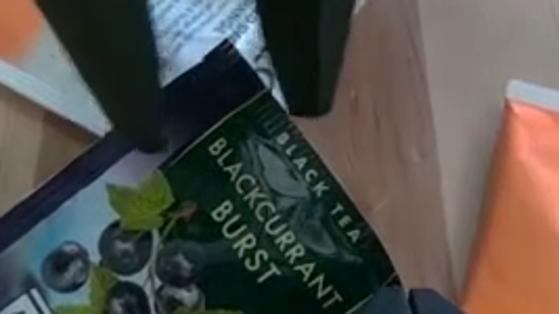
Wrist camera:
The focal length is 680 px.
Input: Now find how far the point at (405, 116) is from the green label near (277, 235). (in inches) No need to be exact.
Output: 2 inches
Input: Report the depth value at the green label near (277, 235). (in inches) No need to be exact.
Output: 4 inches
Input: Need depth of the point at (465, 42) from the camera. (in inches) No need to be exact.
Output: 6 inches
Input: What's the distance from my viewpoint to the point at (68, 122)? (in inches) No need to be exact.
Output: 6 inches
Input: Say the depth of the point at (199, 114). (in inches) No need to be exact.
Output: 5 inches
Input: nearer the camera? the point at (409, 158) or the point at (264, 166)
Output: the point at (264, 166)
